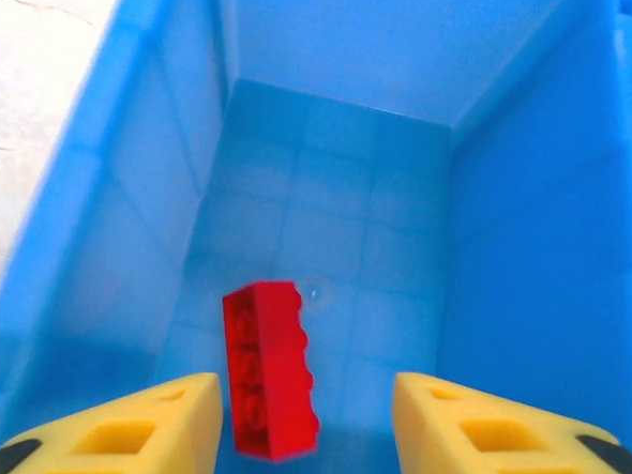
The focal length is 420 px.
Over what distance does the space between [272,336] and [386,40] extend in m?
0.138

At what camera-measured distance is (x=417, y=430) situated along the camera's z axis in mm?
78

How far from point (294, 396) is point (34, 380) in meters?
0.082

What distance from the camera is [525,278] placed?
0.147 m

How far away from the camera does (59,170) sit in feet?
0.298

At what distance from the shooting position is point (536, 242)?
0.146 metres

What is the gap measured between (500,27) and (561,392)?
140 mm

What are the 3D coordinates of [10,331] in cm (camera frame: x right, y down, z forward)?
(-5.9, 1.8, 7.9)

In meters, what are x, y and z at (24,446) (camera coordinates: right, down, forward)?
(-0.043, 0.031, 0.060)

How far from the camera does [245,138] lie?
0.220 m

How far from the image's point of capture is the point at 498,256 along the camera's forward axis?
168mm

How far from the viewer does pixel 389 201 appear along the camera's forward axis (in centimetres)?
22.1

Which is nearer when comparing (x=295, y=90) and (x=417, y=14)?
(x=417, y=14)

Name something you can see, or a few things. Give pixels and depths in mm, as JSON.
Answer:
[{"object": "red lego", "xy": [270, 369], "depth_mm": 142}]

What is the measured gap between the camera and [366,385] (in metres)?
0.192

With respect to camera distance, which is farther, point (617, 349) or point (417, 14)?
point (417, 14)

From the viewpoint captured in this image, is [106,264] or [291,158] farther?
[291,158]

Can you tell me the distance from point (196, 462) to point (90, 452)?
0.76 inches
